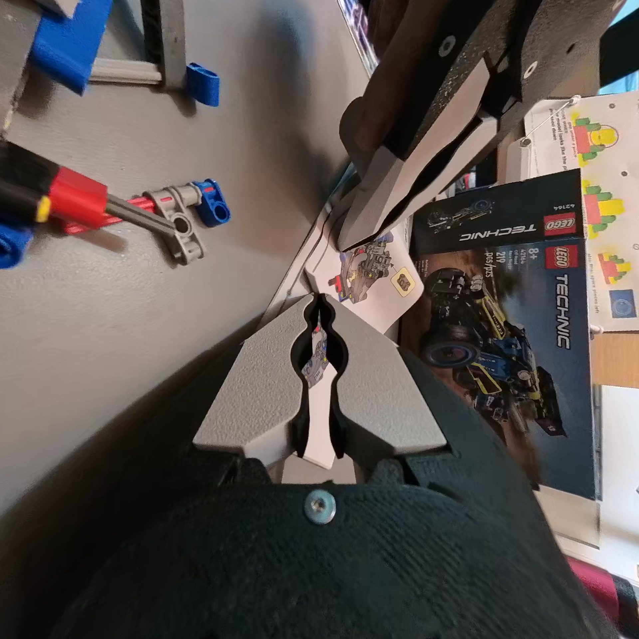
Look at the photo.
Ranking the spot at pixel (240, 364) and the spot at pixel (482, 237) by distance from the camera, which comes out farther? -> The spot at pixel (482, 237).
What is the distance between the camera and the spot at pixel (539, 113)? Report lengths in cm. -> 32.2 centimetres.
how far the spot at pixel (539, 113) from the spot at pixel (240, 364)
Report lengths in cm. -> 45.6 centimetres.
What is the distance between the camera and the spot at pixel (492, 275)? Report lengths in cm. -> 24.0 centimetres.
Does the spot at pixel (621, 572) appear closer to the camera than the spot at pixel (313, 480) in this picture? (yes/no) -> No.
